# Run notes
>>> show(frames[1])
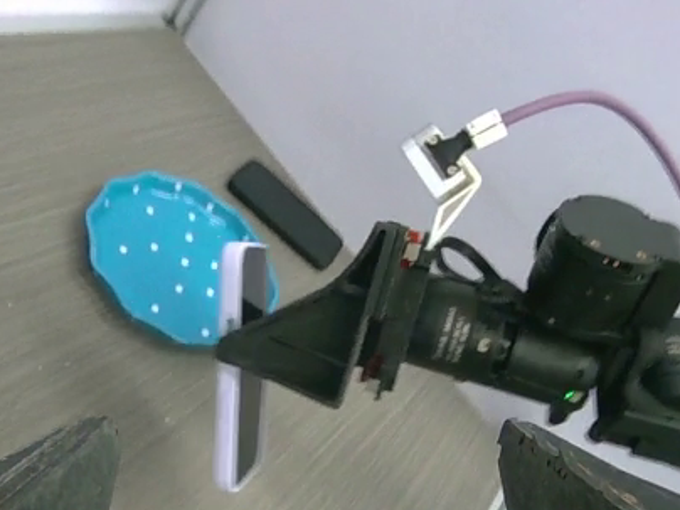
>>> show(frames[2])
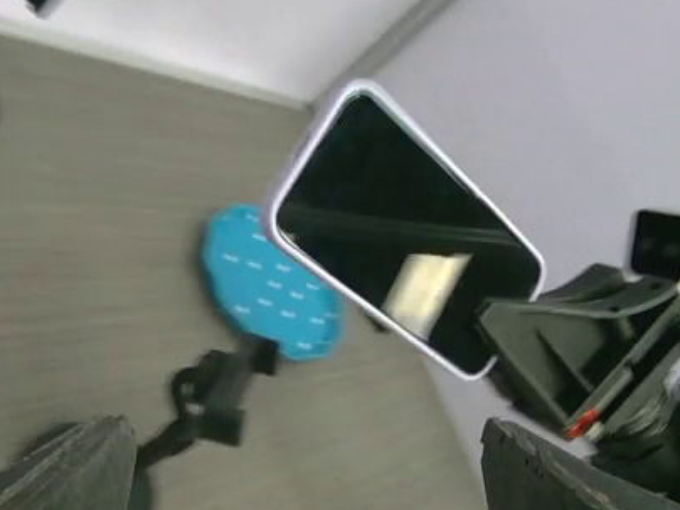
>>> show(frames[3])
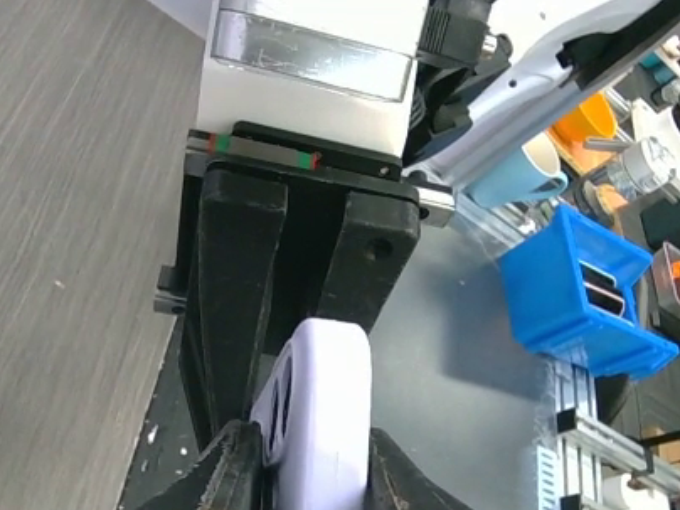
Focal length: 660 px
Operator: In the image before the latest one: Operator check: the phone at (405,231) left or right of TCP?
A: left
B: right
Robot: B
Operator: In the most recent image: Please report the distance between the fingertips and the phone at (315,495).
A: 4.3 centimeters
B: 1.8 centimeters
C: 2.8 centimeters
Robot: A
